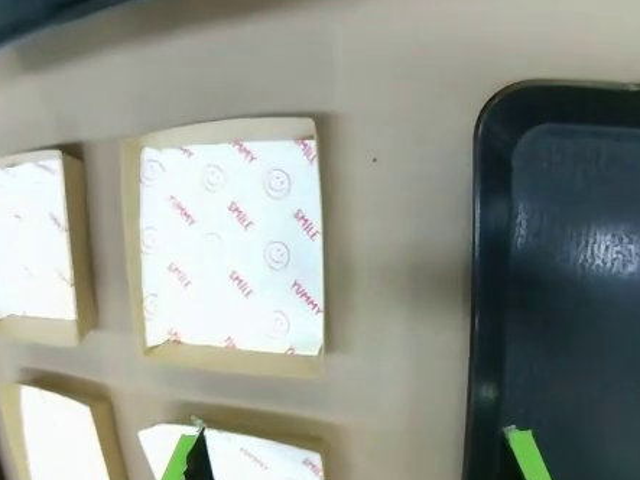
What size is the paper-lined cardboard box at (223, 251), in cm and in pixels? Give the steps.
True span ≈ 16.3 cm
Edge pixels: (218, 121), (229, 368)
Apparent span = √((229 − 218)² + (368 − 121)²) = 247 px
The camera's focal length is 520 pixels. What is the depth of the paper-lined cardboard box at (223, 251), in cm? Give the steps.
Distance from the camera = focal length × true span / apparent span = 520 × 16.3 / 247 = 34.3 cm
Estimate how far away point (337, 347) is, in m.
0.322
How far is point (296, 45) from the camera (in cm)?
28.4
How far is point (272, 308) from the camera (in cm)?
32.8
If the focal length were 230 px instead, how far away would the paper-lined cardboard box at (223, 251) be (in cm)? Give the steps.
Distance from the camera = focal length × true span / apparent span = 230 × 16.3 / 247 = 15.2 cm
